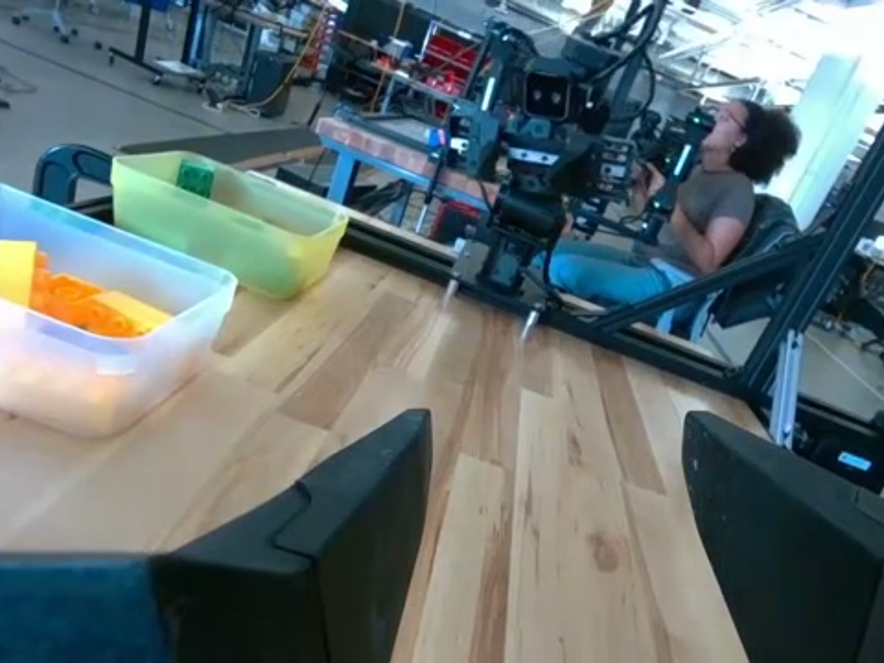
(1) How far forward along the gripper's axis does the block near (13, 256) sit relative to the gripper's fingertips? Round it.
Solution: About 24 centimeters, forward only.
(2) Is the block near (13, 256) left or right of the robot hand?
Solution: Pretty sure it's left.
